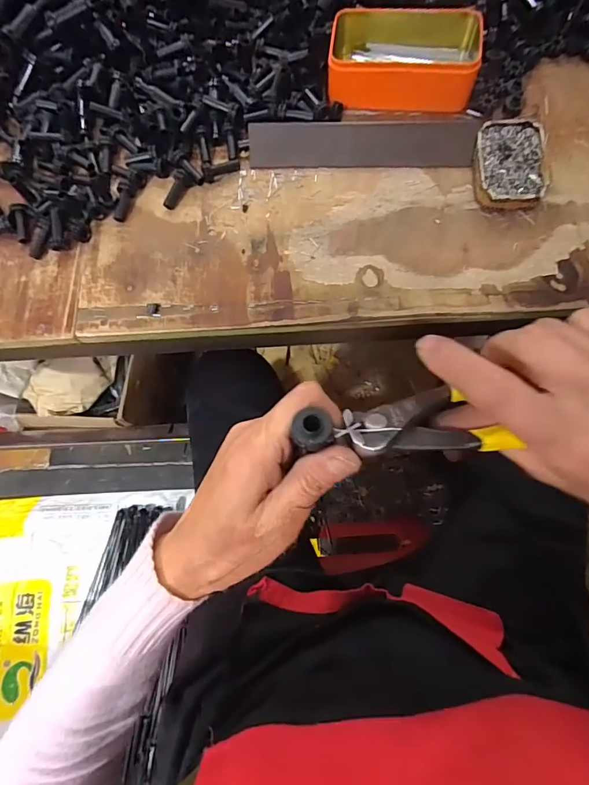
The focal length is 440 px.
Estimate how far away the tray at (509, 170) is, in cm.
41.7
